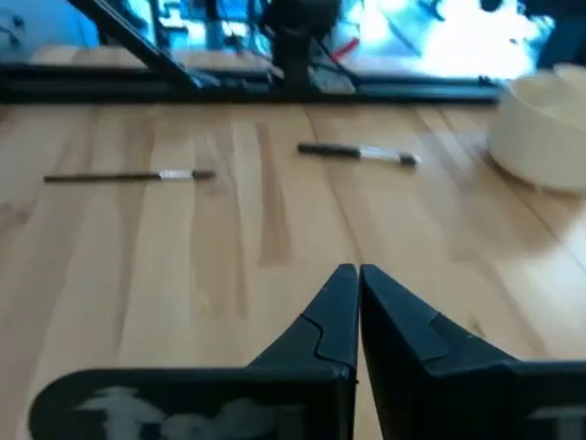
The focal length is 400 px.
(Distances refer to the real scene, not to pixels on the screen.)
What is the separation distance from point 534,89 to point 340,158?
0.240 m

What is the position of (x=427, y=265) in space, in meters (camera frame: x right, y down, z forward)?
(0.120, 0.040, 0.342)

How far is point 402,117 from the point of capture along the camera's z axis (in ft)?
1.772

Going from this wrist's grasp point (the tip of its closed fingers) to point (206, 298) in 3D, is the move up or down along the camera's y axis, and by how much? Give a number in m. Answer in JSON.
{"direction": "down", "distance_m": 0.042}

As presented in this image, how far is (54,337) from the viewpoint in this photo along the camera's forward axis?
27.7 cm

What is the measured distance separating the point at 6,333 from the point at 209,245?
5.77 inches

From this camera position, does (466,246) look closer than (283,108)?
Yes

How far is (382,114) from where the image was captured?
54.5 cm

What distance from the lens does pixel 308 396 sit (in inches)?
1.33

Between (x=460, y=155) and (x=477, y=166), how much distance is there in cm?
2.6

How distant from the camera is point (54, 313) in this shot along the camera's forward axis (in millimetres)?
291

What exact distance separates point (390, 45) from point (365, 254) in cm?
310.3

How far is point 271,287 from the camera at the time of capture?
31.7cm

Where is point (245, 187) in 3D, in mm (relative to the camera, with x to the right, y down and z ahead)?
(-46, -33, 407)

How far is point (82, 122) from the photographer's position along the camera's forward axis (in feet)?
1.555

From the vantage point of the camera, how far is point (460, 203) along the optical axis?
410mm

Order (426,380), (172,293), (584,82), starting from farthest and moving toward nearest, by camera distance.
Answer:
(584,82), (172,293), (426,380)

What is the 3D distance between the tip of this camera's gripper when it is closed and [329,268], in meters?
0.229

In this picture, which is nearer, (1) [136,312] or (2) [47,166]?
(1) [136,312]

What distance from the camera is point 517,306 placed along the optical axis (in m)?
0.316

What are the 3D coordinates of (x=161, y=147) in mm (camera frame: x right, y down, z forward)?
(-143, -80, 448)

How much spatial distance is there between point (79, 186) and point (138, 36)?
195 mm

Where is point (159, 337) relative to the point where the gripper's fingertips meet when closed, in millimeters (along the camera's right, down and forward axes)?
(-111, 63, 173)

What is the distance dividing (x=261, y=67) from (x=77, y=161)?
0.299 m

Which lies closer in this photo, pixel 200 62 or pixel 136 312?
pixel 136 312

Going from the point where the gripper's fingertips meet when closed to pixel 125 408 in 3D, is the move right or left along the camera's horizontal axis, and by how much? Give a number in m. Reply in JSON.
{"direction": "left", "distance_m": 0.034}

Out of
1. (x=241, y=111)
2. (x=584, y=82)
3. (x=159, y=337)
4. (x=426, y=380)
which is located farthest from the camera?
(x=241, y=111)
